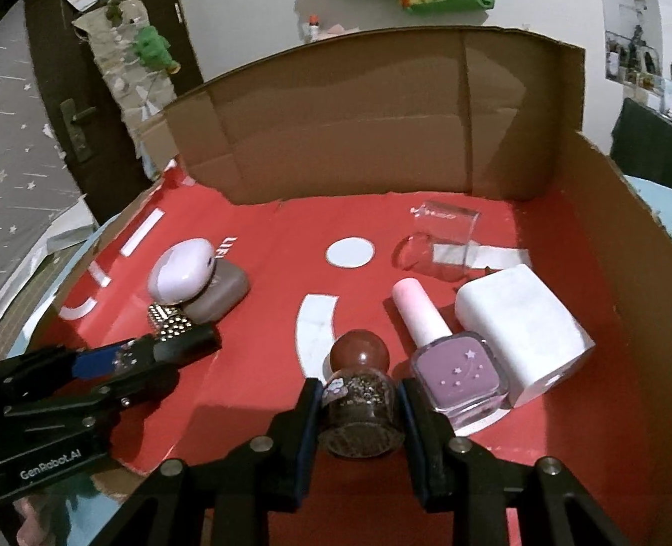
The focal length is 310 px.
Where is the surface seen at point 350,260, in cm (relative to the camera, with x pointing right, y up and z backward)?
(0.9, 0.8, -20.1)

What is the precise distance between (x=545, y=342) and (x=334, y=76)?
21.7 cm

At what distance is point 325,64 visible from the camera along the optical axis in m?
0.190

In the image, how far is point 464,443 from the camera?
69 millimetres

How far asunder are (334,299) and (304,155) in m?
0.141

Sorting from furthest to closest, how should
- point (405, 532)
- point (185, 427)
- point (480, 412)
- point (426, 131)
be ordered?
point (426, 131)
point (185, 427)
point (480, 412)
point (405, 532)

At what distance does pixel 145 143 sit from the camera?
9.44 inches

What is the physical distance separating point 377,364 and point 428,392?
0.078ft

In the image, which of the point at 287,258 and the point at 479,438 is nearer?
the point at 479,438

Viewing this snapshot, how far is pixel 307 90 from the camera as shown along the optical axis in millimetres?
209

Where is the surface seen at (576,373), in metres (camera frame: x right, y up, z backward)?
(0.110, -0.043, -0.102)

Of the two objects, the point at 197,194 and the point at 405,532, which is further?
the point at 197,194

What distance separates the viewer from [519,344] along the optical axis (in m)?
0.103

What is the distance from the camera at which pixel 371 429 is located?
0.087m

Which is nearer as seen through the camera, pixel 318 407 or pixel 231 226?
pixel 318 407

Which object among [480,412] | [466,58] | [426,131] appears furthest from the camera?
[426,131]

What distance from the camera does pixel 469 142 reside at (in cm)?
19.8

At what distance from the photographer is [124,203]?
0.943 meters

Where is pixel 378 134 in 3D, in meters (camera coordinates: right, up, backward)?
(0.031, 0.109, -0.219)

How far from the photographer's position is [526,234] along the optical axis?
0.604 ft

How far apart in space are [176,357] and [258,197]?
0.188m

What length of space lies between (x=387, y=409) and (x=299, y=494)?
42 millimetres

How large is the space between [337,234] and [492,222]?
0.116 metres
